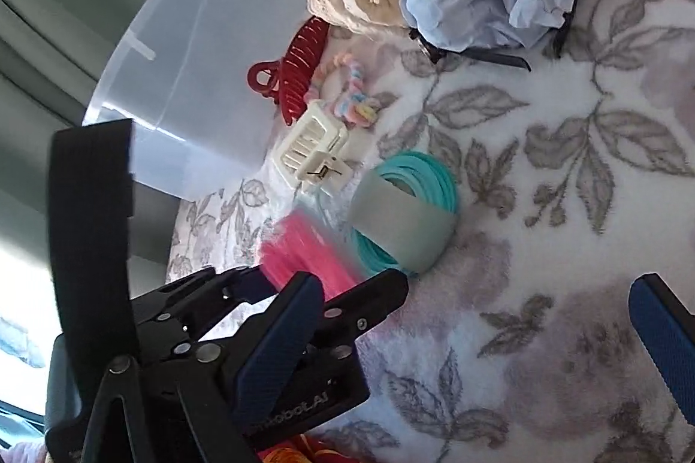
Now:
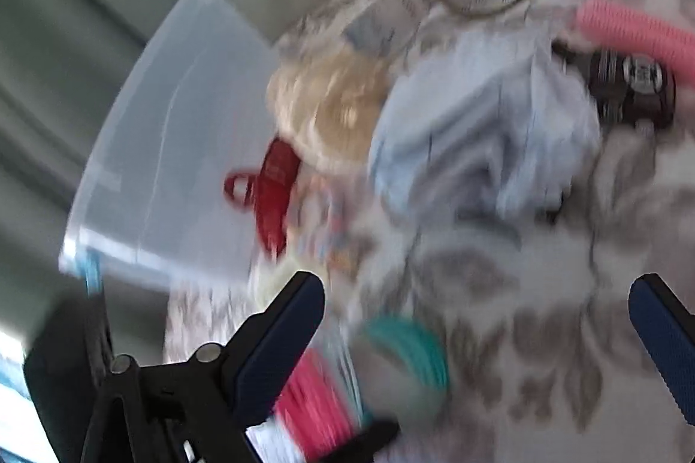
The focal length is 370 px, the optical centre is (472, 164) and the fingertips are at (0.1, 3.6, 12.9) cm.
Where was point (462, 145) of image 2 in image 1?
out of view
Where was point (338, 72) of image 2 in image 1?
out of view
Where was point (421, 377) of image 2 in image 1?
[432, 203]
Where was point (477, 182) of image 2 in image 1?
[492, 6]
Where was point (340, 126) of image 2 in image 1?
out of view
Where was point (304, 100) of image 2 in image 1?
out of view
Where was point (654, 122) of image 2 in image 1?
out of view
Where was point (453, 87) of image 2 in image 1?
out of view
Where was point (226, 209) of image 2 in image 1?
[246, 107]
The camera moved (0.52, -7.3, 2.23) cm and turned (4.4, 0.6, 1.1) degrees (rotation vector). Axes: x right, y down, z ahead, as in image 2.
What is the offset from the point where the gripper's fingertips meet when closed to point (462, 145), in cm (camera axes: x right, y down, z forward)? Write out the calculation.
In image 1: out of view, so can't triangulate
Depth ~ 12.6 cm
Right of the camera = (x - centre x) * depth / focal length = (462 - 472) * 12.6 / 370 = -0.3 cm
Down from the camera = (y - centre y) * depth / focal length = (145 - 164) * 12.6 / 370 = -0.6 cm
From the fingertips = (right, down, depth) - fingertips = (-0.3, -0.6, 12.6) - (0.1, 3.6, 12.9) = (-0.4, -4.2, -0.3) cm
Between the fingers? no
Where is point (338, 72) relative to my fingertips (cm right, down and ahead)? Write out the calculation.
In image 1: out of view, so can't triangulate
Depth ~ 21.5 cm
Right of the camera ~ -8.3 cm
Down from the camera ~ -5.8 cm
From the fingertips = (right, down, depth) - fingertips = (-8.3, -5.8, 21.5) - (0.1, 3.6, 12.9) = (-8.4, -9.4, 8.6) cm
Between the fingers? no
